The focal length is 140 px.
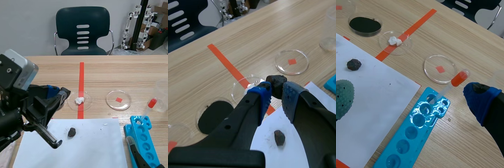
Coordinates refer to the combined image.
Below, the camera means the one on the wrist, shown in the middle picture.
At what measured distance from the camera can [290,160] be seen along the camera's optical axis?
236mm

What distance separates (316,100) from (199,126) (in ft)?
0.86

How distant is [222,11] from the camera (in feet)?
5.79

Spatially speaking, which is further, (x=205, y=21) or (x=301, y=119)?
(x=205, y=21)

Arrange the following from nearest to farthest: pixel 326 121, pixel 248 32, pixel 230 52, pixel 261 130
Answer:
pixel 326 121 < pixel 261 130 < pixel 230 52 < pixel 248 32

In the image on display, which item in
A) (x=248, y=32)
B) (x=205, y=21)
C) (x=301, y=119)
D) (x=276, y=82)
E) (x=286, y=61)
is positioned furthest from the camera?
(x=205, y=21)

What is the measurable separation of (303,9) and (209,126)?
0.53 m

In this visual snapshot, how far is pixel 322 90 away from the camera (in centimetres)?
31.0

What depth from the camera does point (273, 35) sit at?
1.486 ft

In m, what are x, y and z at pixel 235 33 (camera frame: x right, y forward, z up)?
(-0.059, 0.489, 0.177)

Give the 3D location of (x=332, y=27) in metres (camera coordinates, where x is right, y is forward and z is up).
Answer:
(0.200, 0.328, 0.141)

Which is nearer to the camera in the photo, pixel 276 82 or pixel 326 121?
pixel 326 121

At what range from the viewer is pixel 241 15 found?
194.7cm

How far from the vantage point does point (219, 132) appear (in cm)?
8.0

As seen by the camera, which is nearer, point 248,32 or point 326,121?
point 326,121

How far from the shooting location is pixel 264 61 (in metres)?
0.39

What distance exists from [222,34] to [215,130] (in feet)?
1.54

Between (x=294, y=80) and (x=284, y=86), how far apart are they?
20.2cm

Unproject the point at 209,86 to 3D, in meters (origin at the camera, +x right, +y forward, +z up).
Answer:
(-0.109, 0.362, -0.008)

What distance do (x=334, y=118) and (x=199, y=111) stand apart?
298mm

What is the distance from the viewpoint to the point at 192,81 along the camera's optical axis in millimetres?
382

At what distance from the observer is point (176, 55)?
0.46m

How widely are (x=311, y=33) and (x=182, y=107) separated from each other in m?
0.43
